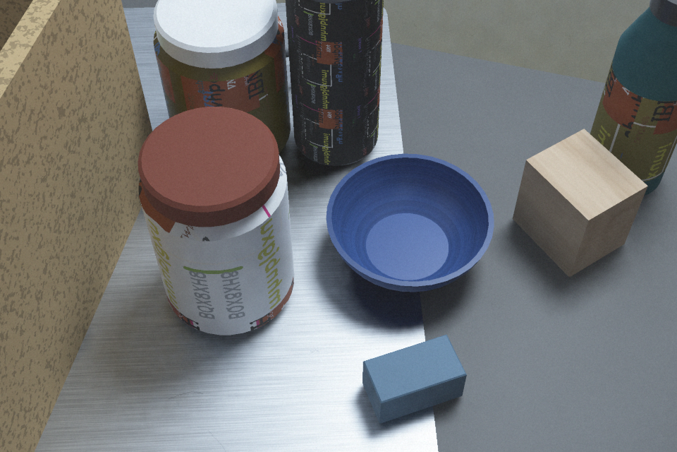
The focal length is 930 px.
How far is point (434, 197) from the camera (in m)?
0.55
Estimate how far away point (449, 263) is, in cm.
52.4
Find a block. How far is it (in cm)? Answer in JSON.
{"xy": [413, 378], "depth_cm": 46.0}
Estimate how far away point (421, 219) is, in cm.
54.6
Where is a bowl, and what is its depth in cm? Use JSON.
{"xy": [410, 222], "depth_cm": 54.5}
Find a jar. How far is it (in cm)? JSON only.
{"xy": [224, 58], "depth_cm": 49.7}
